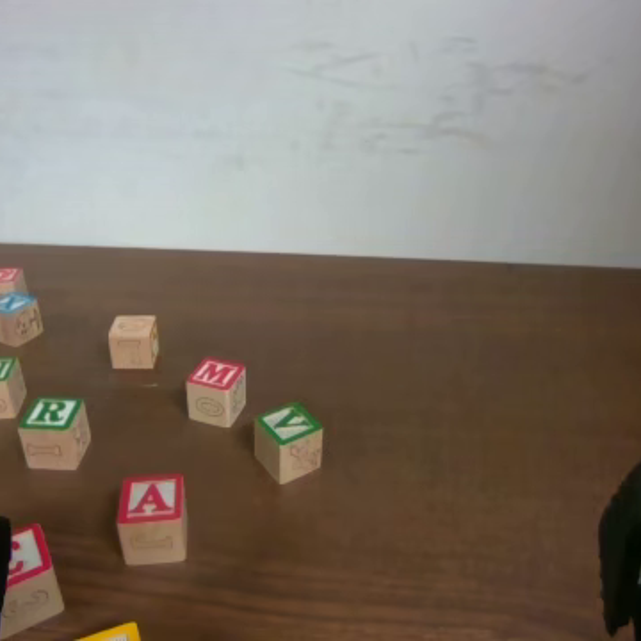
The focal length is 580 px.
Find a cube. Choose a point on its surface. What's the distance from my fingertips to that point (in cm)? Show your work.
Where the fingertips would meet: at (273, 531), depth ≈ 9.5 cm
Cube: at (150, 508), depth ≈ 27.8 cm
Forward = object depth − fingertip depth = 27.8 − 9.5 = 18.3 cm
Right of the fingertips ≈ -6.0 cm
Down from the fingertips ≈ 5.7 cm
Total distance = √(forward² + right² + down²) = √(18.3² + (-6.0)² + 5.7²) = 20.1 cm
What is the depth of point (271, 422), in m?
0.334
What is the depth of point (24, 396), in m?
0.397
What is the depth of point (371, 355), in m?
0.454
